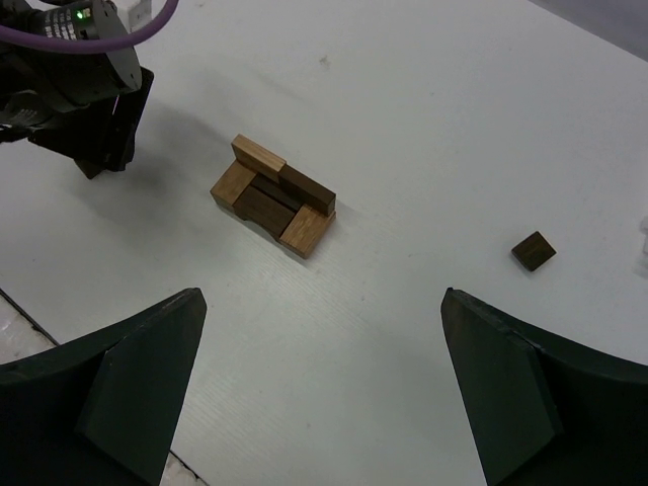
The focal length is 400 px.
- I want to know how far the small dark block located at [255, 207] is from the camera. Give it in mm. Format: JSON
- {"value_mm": 406}
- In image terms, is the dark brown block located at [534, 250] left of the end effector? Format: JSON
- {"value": false}
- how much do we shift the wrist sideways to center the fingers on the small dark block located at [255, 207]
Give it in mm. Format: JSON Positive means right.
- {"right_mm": -67}
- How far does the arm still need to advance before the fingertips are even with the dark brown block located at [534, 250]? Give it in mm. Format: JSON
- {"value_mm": 178}
